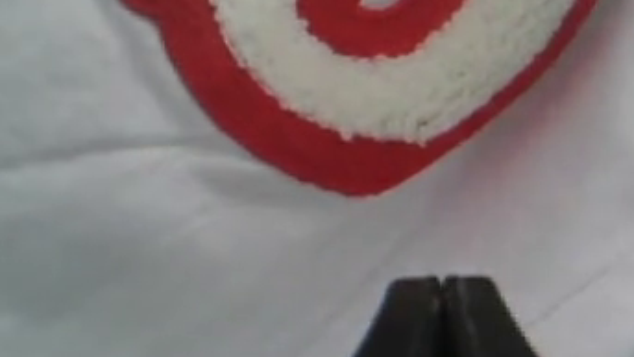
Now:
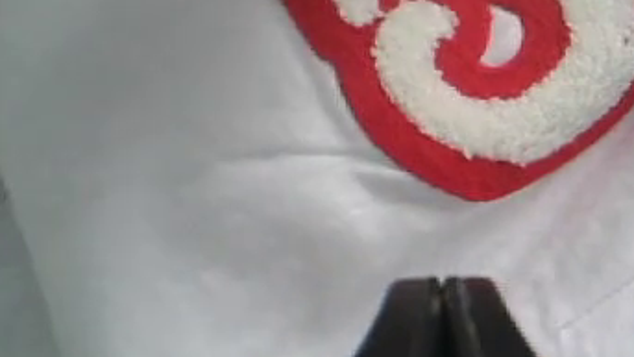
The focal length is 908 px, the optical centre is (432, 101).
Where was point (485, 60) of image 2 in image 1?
[366, 1]
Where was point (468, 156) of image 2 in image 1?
[347, 136]
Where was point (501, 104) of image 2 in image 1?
[390, 62]
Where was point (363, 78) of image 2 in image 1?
[199, 37]
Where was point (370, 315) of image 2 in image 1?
out of view
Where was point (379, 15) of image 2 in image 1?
out of view
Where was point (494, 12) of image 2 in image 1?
out of view
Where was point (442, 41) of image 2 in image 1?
out of view
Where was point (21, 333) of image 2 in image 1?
out of view
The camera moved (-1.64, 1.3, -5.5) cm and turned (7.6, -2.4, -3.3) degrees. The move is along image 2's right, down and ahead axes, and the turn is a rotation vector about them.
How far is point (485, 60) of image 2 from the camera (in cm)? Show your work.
Match in image 1: (366, 1)
Lens distortion: small
Corrected for the turn = (366, 1) rotated by (-7.6, 2.4, 3.3) degrees = (407, 119)
Parallax in x = 407 − 485 = -78 px
Pixels from centre = 407 − 432 = -25 px
Depth = (focal length × move right − pixels from centre × move ahead) / parallax = (908 × (-1.64) − (-25) × (-5.5)) / (-78) = (-1489.12 − 137.5) / (-78) = -1626.62 / (-78) = 20.9 cm
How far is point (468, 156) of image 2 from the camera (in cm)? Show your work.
Match in image 1: (347, 136)
Lens distortion: small
Corrected for the turn = (347, 136) rotated by (-7.6, 2.4, 3.3) degrees = (379, 254)
Parallax in y = 254 − 156 = 98 px
Pixels from centre = 254 − 101 = 153 px
Depth = (focal length × move down − pixels from centre × move ahead) / parallax = (908 × 1.3 − 153 × (-5.5)) / 98 = (1180.4 − (-841.5)) / 98 = 2021.9 / 98 = 20.6 cm
